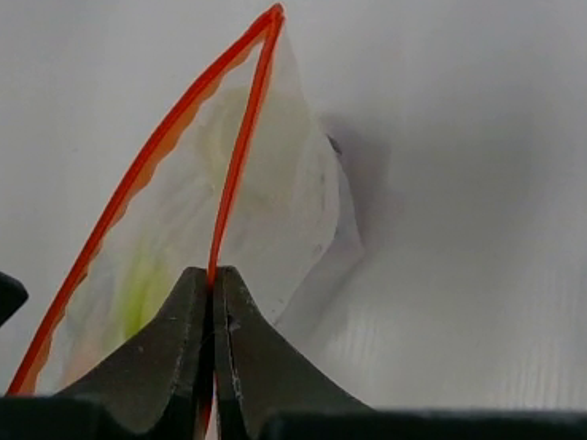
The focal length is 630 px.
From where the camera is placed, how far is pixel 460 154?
32.1cm

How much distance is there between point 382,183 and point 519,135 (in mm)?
72

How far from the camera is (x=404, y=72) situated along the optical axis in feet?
1.114

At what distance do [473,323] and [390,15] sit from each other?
169 millimetres

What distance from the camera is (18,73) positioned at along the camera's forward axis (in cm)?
53.2

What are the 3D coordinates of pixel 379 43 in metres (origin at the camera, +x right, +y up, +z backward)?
(0.047, 0.098, -0.349)

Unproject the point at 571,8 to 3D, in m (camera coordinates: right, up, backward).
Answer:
(0.128, 0.098, -0.298)

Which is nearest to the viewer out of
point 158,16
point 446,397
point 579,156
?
point 579,156

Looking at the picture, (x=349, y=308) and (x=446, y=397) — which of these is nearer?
(x=446, y=397)

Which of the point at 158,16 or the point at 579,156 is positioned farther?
the point at 158,16

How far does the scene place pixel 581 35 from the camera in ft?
0.969

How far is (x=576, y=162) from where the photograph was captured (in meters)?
0.293

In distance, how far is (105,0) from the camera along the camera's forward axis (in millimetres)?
475

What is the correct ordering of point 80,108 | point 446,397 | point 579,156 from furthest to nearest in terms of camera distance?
point 80,108
point 446,397
point 579,156

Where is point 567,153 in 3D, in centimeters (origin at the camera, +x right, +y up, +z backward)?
(12.4, 3.1, -29.6)

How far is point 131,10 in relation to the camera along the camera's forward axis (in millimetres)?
458

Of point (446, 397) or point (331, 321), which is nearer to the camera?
point (446, 397)

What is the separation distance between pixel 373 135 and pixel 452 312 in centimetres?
10.2

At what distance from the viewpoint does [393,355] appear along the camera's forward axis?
334 mm

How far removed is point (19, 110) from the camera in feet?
1.729

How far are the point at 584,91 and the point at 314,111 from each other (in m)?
0.141

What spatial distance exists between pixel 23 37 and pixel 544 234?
1.509 feet

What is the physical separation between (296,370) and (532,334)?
0.787 ft
